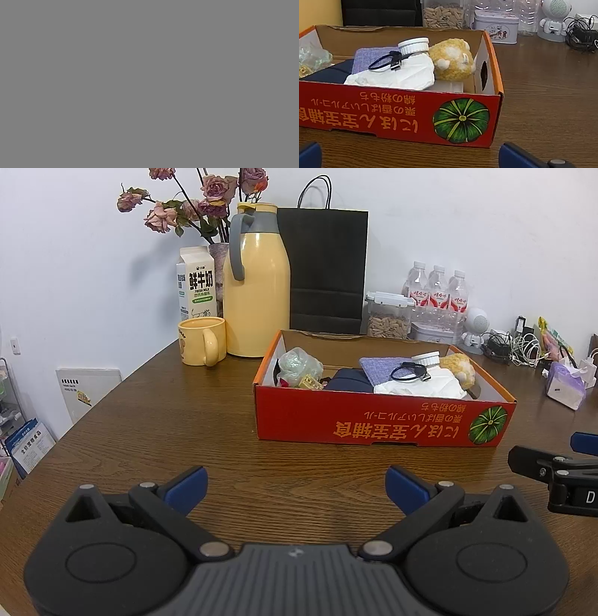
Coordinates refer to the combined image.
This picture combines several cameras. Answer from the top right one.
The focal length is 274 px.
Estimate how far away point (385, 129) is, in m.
0.302
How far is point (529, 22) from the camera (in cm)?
66.1
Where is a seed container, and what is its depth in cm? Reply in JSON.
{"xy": [444, 6], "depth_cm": 60.6}
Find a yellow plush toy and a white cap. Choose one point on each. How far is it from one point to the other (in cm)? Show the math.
Yellow plush toy: pixel (453, 59), depth: about 32.1 cm
White cap: pixel (413, 46), depth: about 34.3 cm
Offset in the image plane: about 5.0 cm
Depth offset = 34.3 - 32.1 = 2.2 cm
Straight-line distance = sqrt(offset in the image plane^2 + depth offset^2) = sqrt(5.0^2 + 2.2^2) = 5.5 cm
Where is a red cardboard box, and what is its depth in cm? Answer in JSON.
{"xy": [374, 108], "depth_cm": 29.0}
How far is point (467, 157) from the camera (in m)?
0.282
